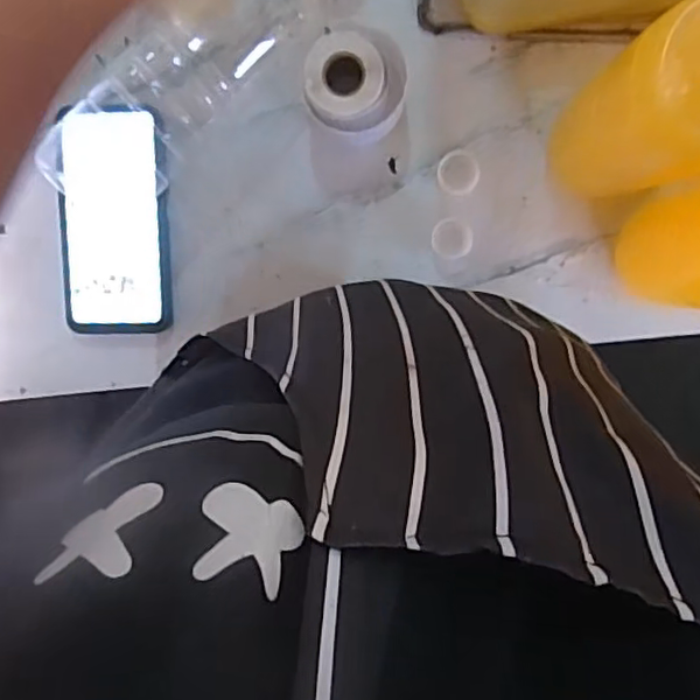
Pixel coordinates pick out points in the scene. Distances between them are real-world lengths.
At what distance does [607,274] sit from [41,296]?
0.429 m

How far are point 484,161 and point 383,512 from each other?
394mm

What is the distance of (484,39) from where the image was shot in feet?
1.713

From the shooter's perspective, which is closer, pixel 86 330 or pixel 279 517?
pixel 279 517

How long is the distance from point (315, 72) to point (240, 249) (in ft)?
0.459

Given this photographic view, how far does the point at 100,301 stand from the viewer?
54.6 centimetres

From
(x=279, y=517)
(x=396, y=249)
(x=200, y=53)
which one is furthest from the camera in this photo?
(x=396, y=249)

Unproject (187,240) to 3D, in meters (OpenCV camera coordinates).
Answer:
(-0.122, -0.082, 0.537)

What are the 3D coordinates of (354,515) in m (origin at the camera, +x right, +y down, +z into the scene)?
(0.001, 0.043, 0.187)

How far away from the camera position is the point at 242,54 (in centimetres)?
50.5

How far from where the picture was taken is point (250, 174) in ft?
1.757

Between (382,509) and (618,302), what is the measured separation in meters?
0.399

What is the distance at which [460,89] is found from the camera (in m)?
0.529

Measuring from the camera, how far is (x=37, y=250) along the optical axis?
1.799 ft

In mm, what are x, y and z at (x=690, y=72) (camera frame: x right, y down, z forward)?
(150, -122, 317)

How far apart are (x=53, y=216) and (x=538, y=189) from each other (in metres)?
0.361

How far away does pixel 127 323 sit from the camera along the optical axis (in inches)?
21.60

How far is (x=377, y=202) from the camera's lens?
21.26 inches

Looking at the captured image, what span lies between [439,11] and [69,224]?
1.029 ft

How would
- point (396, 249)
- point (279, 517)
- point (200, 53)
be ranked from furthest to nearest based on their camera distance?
1. point (396, 249)
2. point (200, 53)
3. point (279, 517)

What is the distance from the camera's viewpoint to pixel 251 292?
0.549 metres

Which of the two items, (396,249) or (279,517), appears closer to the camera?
(279,517)

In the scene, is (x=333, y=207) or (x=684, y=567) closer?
(x=684, y=567)
